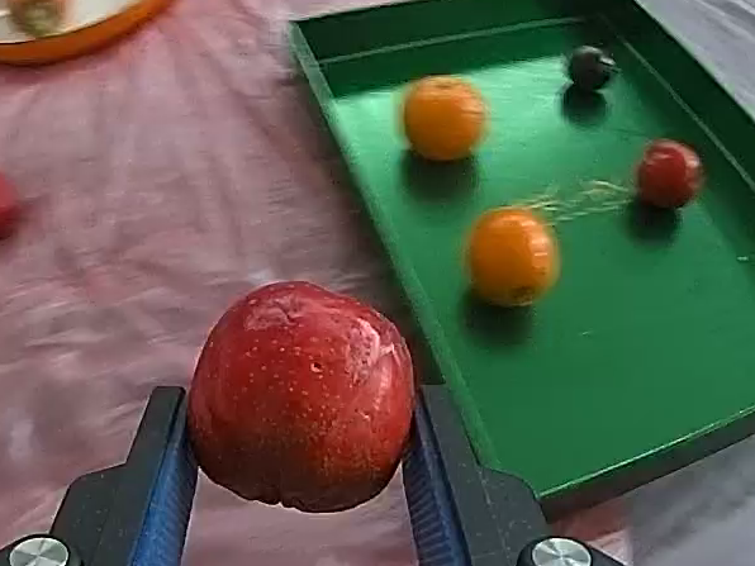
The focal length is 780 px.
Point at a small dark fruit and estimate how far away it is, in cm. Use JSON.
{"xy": [588, 65], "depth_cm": 41.4}
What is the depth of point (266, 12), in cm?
47.5
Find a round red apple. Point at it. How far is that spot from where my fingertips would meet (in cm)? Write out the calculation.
Where the fingertips would meet: pixel (290, 411), depth ≈ 13.1 cm
Round red apple: pixel (305, 380), depth ≈ 10.1 cm
Forward = object depth − fingertip depth = 10.1 − 13.1 = -3.0 cm
Right of the fingertips ≈ 0.2 cm
Down from the fingertips ≈ -1.2 cm
Distance = √(forward² + right² + down²) = √((-3.0)² + 0.2² + (-1.2)²) = 3.2 cm
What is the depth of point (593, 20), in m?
0.48
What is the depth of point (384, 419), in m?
0.10
